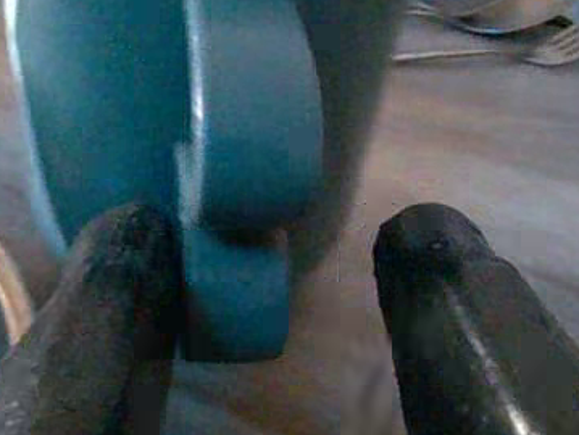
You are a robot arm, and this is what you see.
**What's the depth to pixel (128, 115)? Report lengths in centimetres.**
9.2 cm

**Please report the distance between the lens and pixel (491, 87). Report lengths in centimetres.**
28.2 cm

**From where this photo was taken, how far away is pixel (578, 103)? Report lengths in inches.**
11.0 in

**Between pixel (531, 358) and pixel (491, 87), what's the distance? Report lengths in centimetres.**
23.3 cm

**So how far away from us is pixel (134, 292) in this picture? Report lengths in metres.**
0.074 m

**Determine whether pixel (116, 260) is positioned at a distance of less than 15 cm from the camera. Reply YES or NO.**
YES

